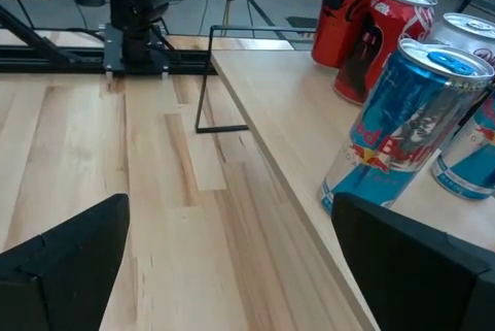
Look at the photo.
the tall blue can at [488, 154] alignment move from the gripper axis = 22.7 centimeters to the right and 4.7 centimeters down
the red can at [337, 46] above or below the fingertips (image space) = above
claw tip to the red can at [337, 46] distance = 38.4 centimeters
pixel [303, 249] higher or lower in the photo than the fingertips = lower
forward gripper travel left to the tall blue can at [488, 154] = 16.1 centimeters
